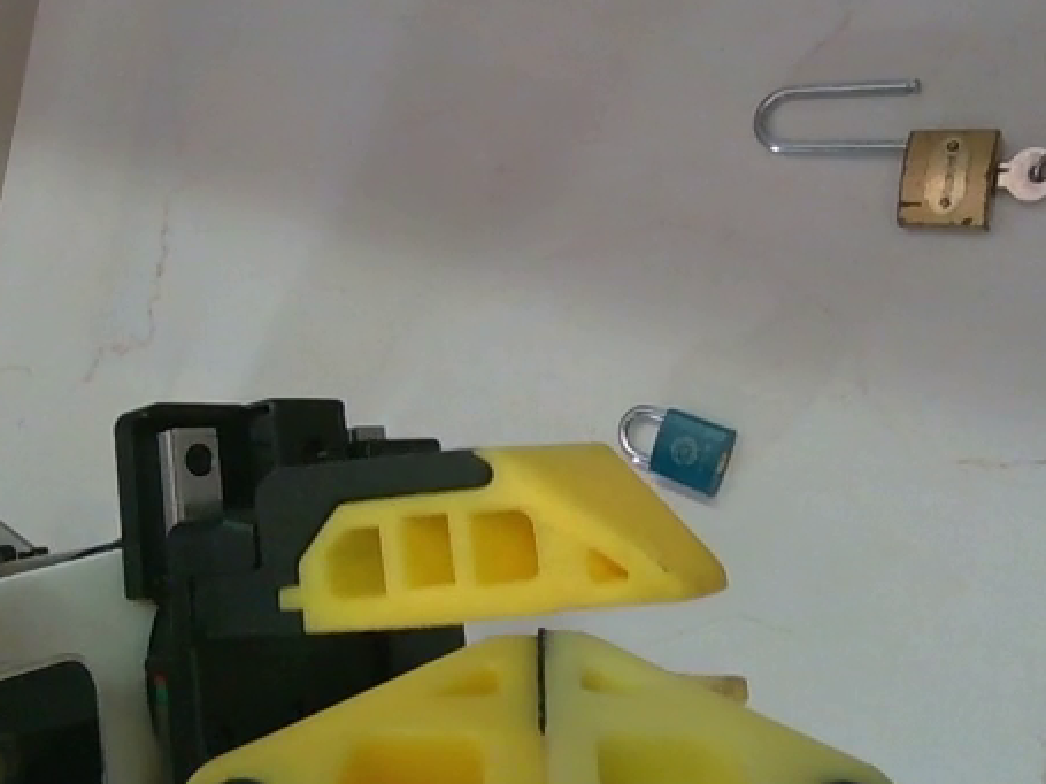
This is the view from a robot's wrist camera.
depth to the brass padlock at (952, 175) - 26.9cm
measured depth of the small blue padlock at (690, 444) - 31.4cm
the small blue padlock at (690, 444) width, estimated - 2.3cm
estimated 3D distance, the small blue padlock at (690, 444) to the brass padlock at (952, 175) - 11.9cm
